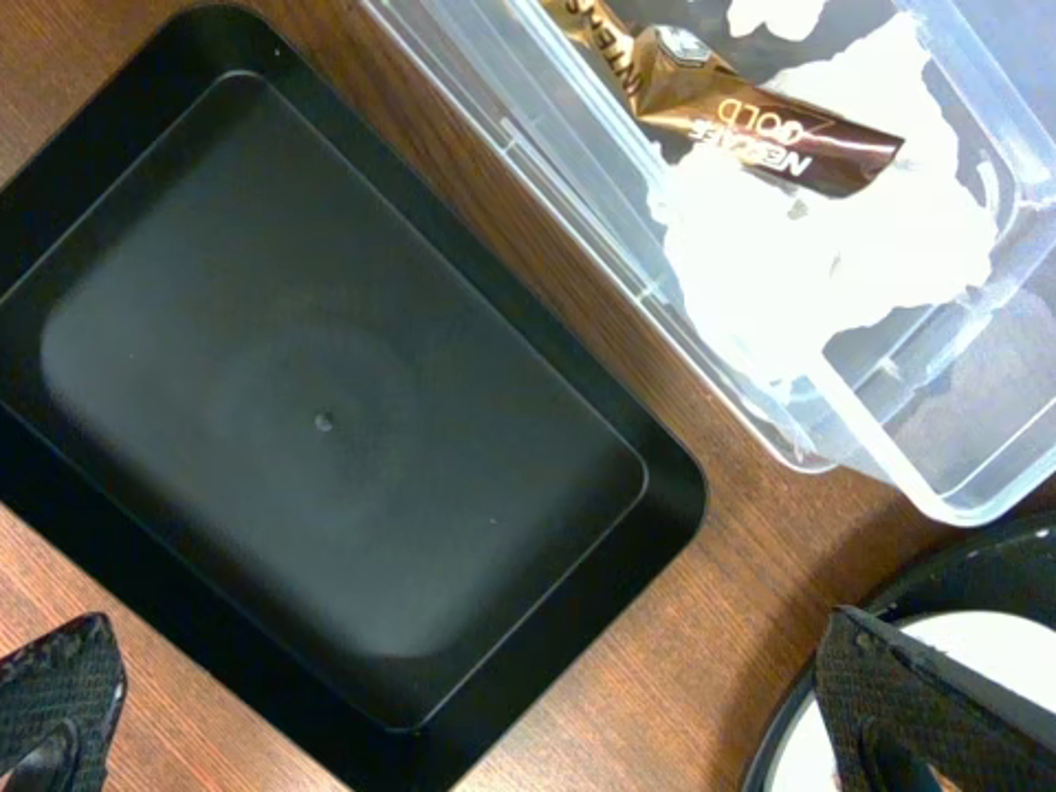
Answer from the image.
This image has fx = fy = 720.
How wide does the shallow black tray at (216, 348) measure? Tell me briefly.
Just about 0.193 metres.

The shallow black tray at (216, 348) length? Tell me briefly.
That's around 0.276 metres.

What's the distance to the shallow black tray at (216, 348) from the camera position? Tell me briefly.
Roughly 0.291 metres from the viewpoint.

